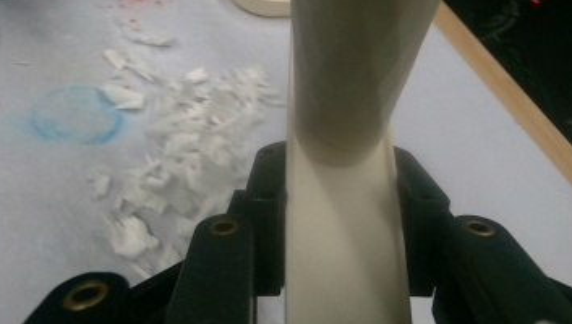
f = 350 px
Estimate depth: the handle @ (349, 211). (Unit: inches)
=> 3.3 in.
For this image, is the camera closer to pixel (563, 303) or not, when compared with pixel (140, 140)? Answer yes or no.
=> Yes.
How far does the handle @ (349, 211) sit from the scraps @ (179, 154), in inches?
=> 6.5 in.
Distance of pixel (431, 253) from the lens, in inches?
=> 3.1 in.
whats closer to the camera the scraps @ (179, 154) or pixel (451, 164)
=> The scraps @ (179, 154).
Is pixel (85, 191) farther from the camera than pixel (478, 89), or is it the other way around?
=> Pixel (478, 89).
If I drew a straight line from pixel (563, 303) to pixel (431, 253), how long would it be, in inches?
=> 1.1 in.
